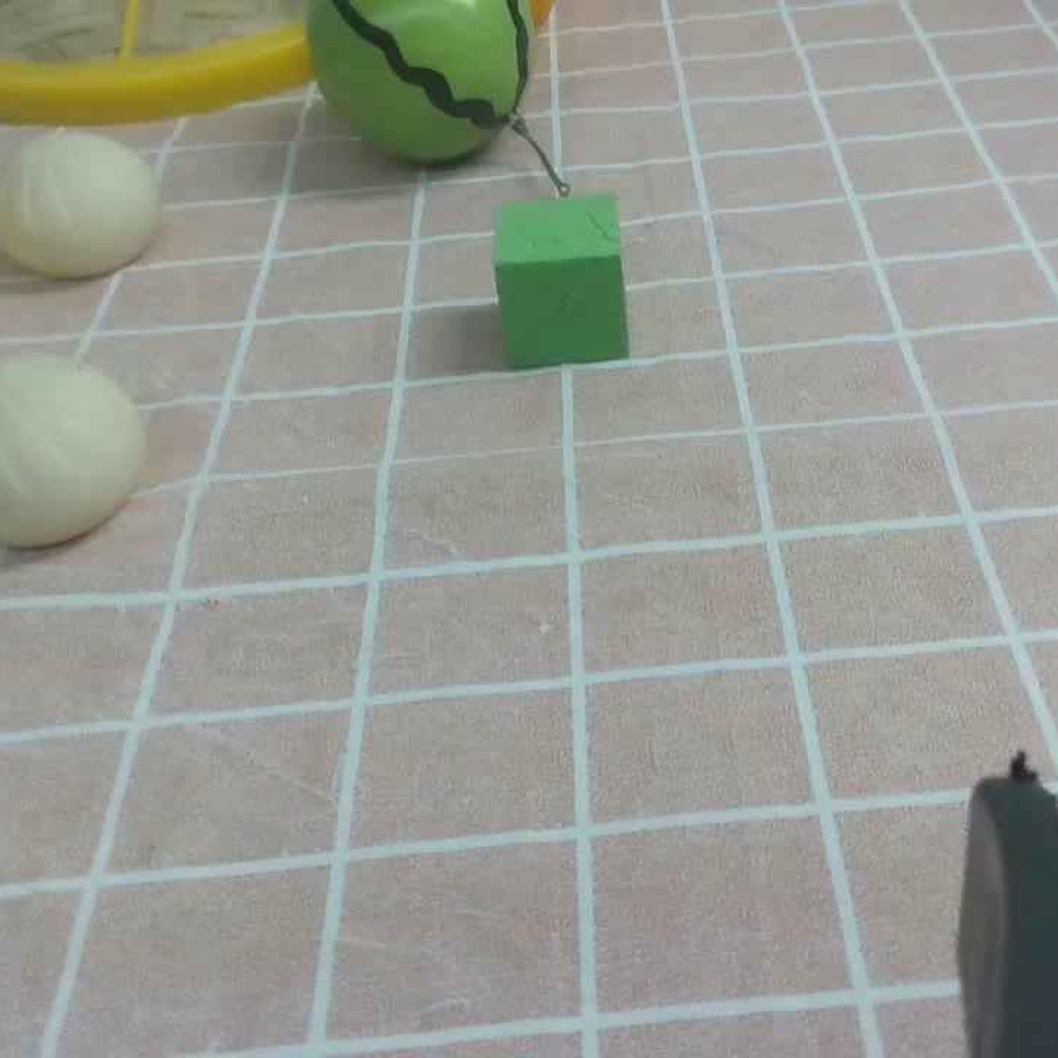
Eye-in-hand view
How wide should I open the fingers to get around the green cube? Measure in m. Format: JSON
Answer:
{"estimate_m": 0.034}
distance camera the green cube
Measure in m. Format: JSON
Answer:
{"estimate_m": 0.369}
